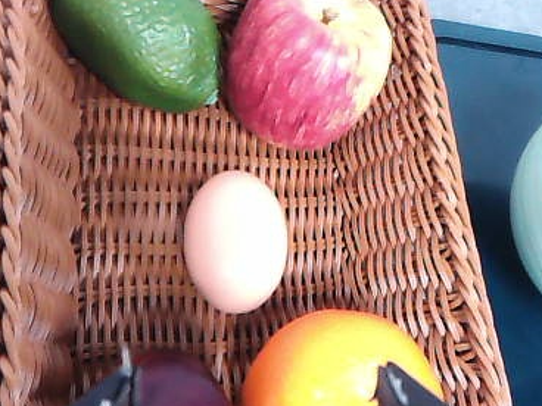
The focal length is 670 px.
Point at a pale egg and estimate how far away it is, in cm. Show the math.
Pixel: (234, 224)
Opposite edges: (235, 171), (235, 312)
Size in the image = 312 - 171 = 141 px
True size ≈ 5.9 cm
Distance from the camera = focal length × true size / size in the image = 670 × 5.9 / 141 = 28.0 cm
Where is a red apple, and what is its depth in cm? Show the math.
Pixel: (310, 44)
Opposite edges: (236, 28), (373, 96)
Size in the image = √((373 - 236)² + (96 - 28)²) = 153 px
True size ≈ 6.7 cm
Distance from the camera = focal length × true size / size in the image = 670 × 6.7 / 153 = 29.3 cm
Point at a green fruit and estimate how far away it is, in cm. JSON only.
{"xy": [125, 15], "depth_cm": 26.7}
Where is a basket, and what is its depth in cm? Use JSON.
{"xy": [90, 174], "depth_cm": 29.5}
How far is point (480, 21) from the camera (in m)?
0.43
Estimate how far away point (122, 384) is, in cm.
11.6
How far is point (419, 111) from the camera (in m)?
0.31
